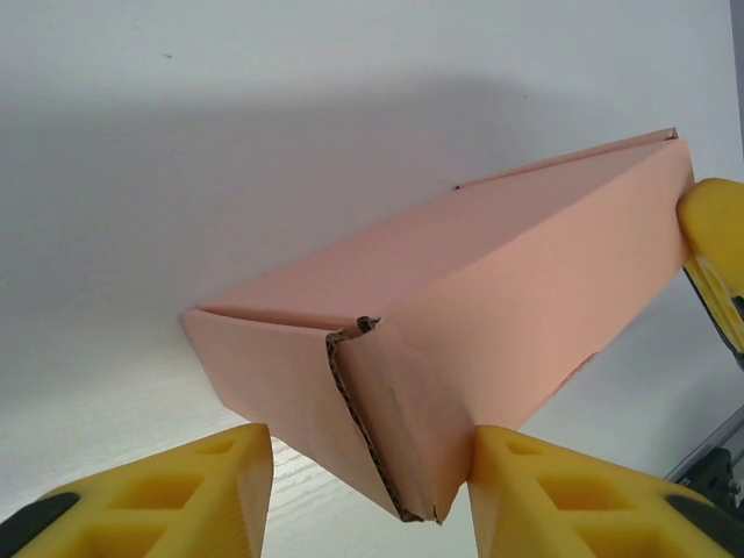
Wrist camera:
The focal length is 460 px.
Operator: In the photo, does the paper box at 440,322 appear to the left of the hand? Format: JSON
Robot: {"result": false}
